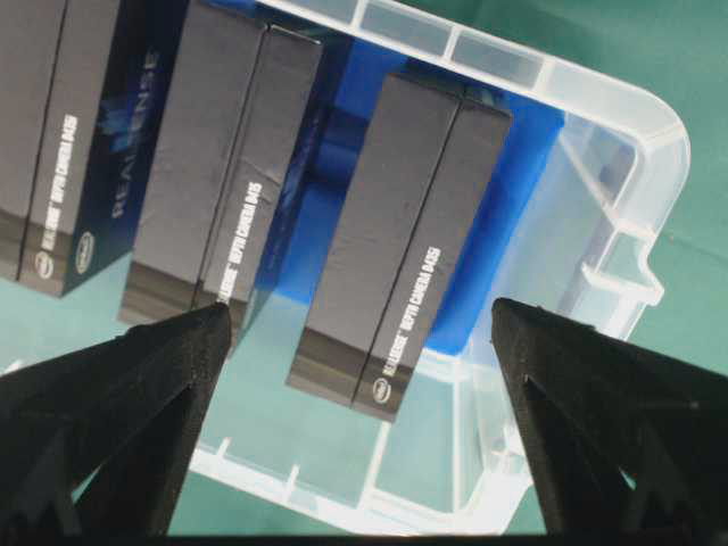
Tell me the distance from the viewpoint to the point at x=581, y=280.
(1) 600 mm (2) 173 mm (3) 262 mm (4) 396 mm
3
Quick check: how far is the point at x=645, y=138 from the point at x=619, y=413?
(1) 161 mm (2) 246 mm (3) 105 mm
1
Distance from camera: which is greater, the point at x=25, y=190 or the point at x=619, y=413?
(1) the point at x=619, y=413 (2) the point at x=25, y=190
2
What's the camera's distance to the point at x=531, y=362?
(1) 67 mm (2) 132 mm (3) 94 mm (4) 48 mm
2
